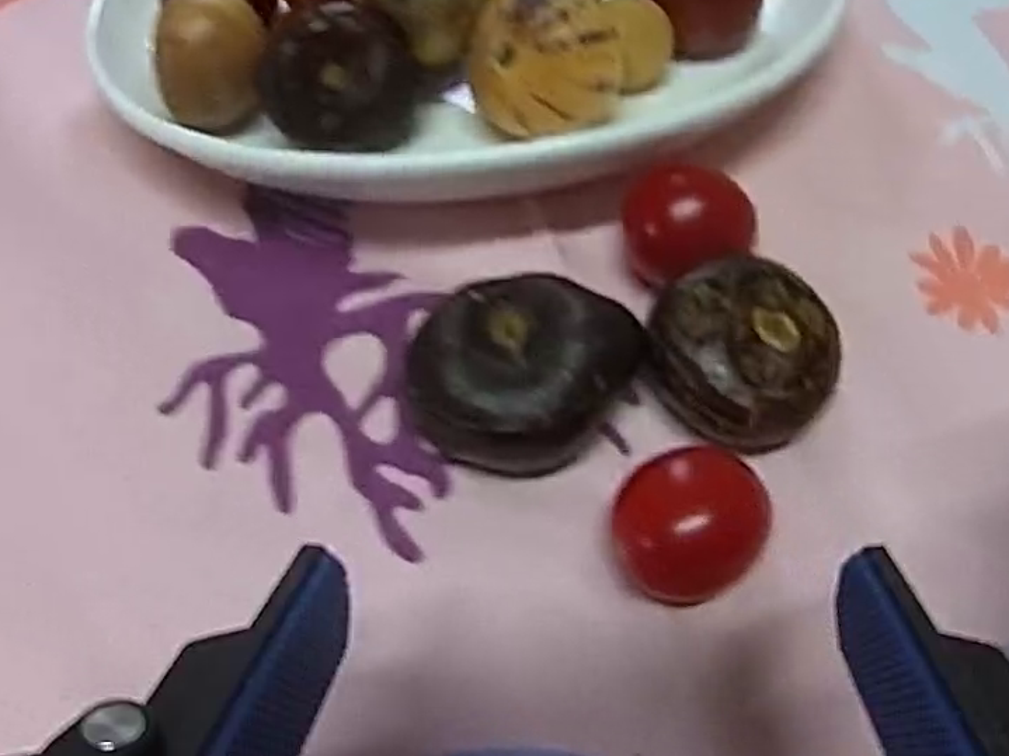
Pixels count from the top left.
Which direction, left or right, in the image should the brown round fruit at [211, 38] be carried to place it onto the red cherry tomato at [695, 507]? right
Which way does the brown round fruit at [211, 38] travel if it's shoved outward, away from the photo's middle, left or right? left
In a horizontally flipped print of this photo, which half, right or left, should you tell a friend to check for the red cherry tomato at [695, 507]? left
